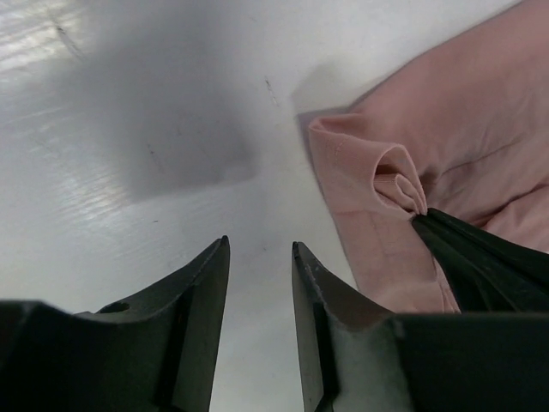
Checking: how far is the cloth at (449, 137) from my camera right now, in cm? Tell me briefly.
Along the camera's viewing axis, the cloth is 21.0cm out.
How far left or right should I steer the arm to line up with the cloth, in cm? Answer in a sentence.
The side offset from the fingertips to the cloth works out to 11.5cm right.
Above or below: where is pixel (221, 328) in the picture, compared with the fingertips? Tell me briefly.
Pixel (221, 328) appears below the fingertips in the picture.
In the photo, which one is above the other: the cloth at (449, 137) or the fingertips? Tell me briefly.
The cloth at (449, 137) appears above the fingertips in the photo.
